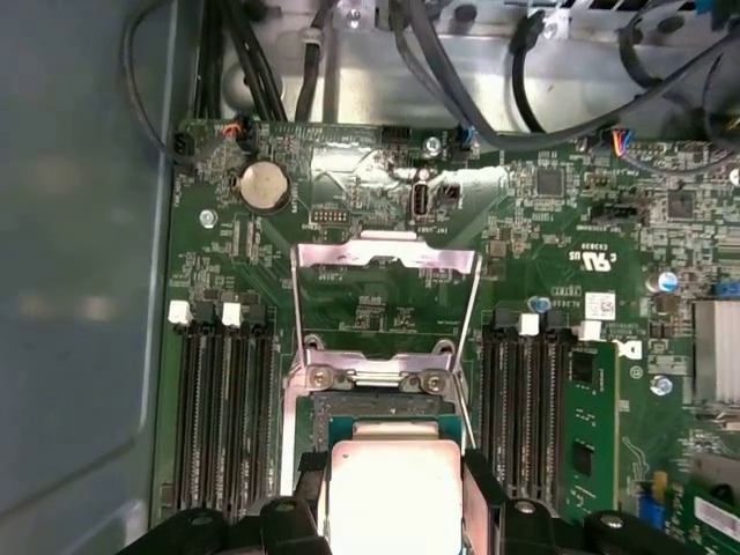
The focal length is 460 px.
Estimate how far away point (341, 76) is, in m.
0.21
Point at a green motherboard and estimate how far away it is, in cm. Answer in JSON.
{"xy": [582, 404], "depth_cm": 17.5}
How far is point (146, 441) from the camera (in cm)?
18.3
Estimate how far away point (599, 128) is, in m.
0.19
